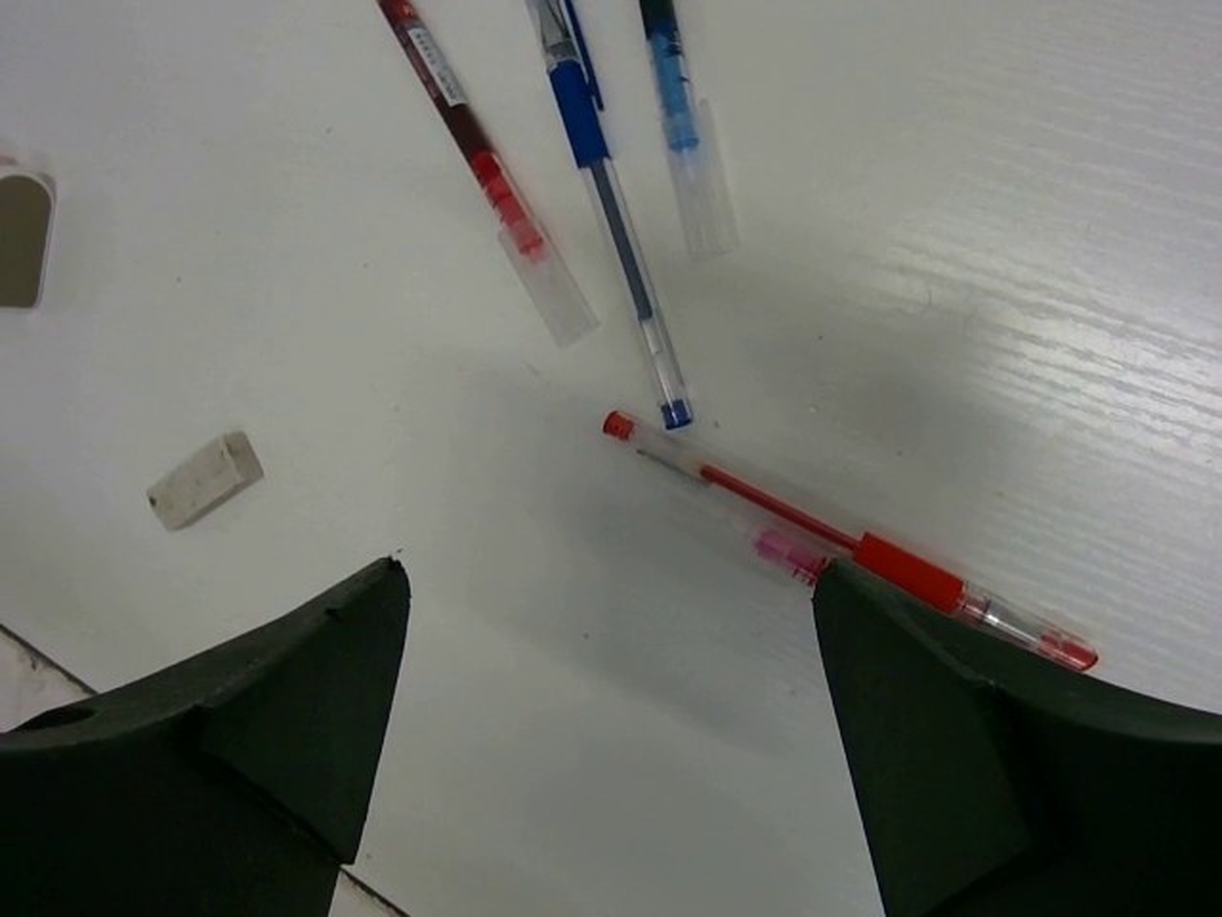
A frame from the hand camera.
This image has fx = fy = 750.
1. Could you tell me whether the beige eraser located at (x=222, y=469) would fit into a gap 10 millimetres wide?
no
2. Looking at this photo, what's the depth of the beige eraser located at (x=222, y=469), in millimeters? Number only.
294
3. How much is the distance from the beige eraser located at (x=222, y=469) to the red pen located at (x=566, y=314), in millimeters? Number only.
159
